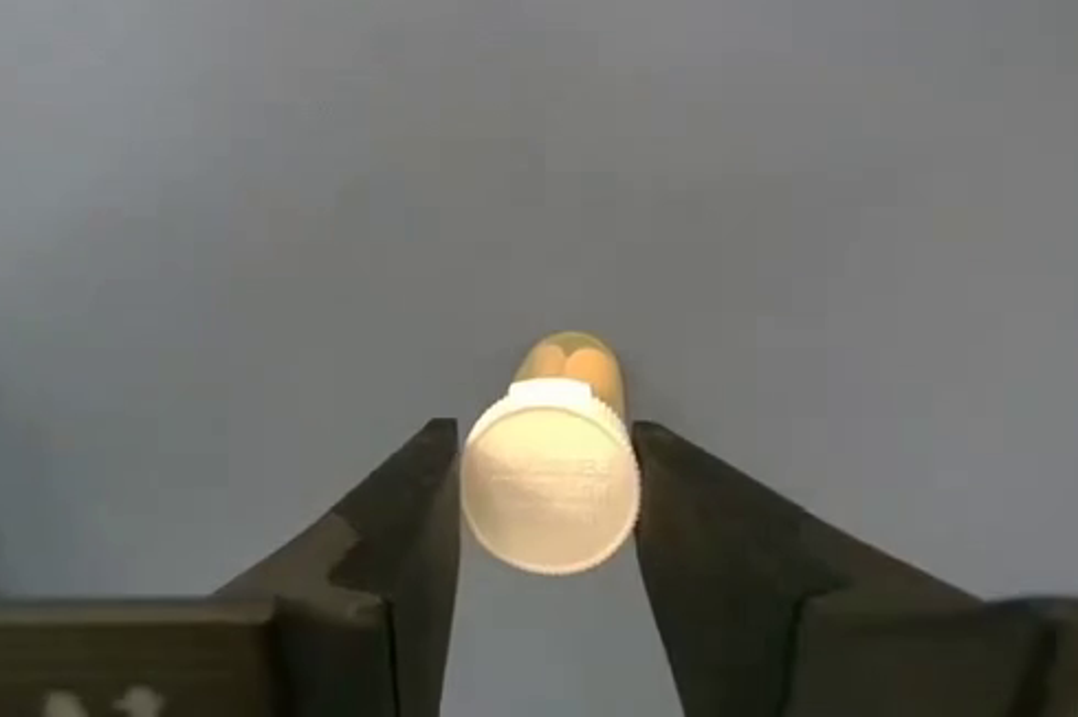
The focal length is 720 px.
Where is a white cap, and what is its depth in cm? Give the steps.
Position in the image: (551, 478)
Edges: (550, 379), (550, 572)
Span in the image = 572 - 379 = 193 px
Real span ≈ 2.7 cm
Distance = focal length · real span / span in the image = 720 · 2.7 / 193 = 10.1 cm
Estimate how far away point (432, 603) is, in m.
0.074
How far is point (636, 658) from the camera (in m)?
0.178
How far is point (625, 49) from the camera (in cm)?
15.1
